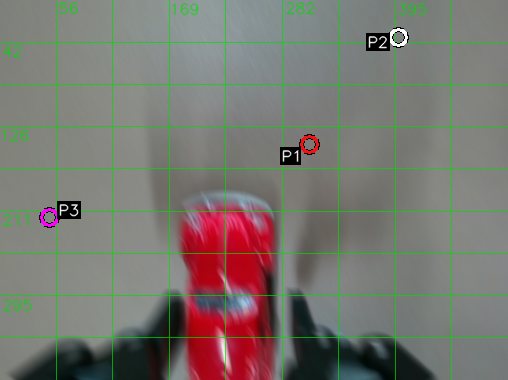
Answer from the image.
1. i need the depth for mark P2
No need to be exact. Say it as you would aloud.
Five inches.
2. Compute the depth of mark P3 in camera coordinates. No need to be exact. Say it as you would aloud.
Six inches.
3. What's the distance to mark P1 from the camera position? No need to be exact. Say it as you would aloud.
Six inches.
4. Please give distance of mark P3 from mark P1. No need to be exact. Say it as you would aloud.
Six inches.
